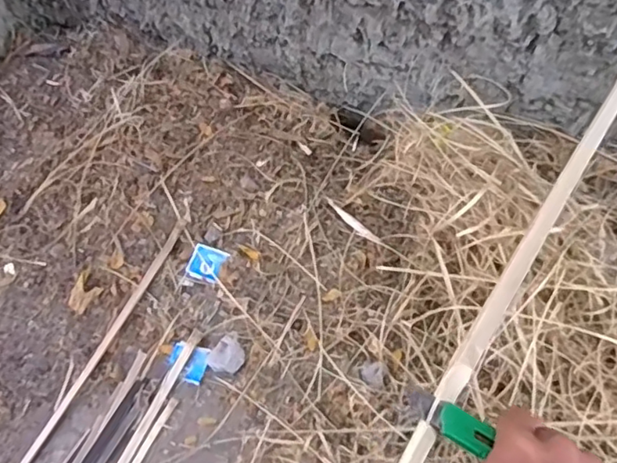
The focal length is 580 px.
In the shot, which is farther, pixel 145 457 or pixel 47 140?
pixel 47 140

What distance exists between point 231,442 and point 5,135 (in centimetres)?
72.9

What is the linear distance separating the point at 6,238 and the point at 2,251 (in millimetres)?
25

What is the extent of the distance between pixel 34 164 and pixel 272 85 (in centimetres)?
48.0

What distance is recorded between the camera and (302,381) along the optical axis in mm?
913

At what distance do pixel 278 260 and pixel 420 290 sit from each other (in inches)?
9.75

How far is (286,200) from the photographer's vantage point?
1044 mm

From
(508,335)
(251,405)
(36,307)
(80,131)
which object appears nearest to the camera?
(508,335)

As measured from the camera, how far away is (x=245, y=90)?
1.169m

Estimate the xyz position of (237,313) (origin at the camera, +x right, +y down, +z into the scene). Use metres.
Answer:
(-0.120, 0.137, 0.980)

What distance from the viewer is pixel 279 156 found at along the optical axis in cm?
110.2

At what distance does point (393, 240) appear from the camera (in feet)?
3.264

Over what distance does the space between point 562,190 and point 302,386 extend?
55.6 cm

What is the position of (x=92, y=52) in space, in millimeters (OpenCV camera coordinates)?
(-432, -359, 1173)

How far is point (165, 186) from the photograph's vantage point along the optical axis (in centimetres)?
108.1

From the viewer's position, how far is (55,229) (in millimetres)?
1057

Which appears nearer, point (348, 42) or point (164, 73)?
point (348, 42)

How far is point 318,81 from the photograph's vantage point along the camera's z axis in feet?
3.793

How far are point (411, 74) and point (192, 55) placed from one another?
0.453 meters

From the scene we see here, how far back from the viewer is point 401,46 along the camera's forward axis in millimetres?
1029

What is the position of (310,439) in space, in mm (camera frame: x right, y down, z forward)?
(2, 306, 851)

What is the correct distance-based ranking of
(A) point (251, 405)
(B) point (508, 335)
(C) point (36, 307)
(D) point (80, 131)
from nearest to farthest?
(B) point (508, 335) < (A) point (251, 405) < (C) point (36, 307) < (D) point (80, 131)
